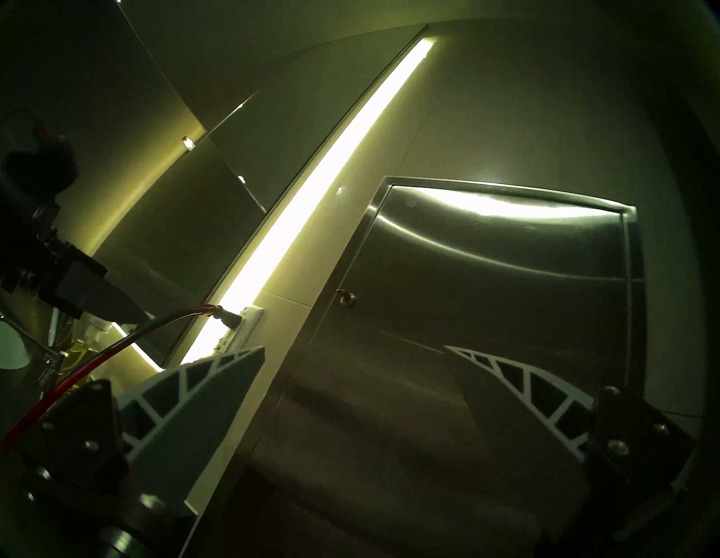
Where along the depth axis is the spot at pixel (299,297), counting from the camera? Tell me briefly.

Estimated at 17.5 inches.

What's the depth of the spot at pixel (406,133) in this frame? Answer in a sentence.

That's 24.4 inches.

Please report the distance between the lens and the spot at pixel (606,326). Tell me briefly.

10.7 inches.

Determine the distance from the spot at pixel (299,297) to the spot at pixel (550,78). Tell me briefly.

Best guess: 33.2 inches.

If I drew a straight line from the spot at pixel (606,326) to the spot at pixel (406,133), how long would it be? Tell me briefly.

21.7 inches or so.

